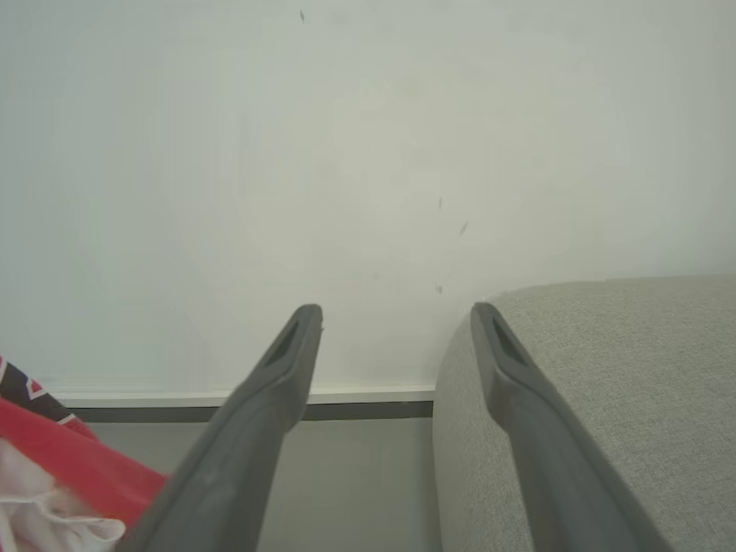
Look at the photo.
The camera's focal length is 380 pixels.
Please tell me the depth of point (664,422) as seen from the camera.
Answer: Roughly 18.8 cm from the viewpoint.
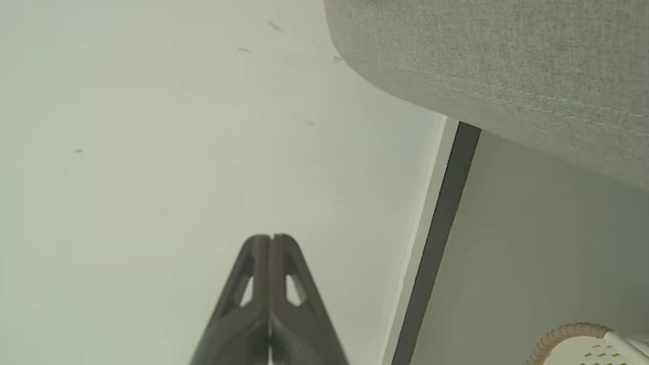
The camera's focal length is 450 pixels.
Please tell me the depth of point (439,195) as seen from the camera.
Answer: Roughly 72.0 cm from the viewpoint.
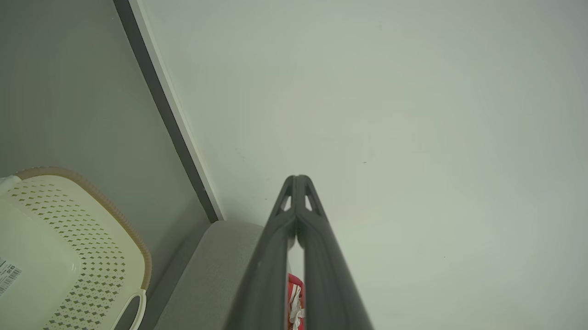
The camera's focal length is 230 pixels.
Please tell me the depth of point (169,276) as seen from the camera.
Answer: Roughly 61.7 cm from the viewpoint.
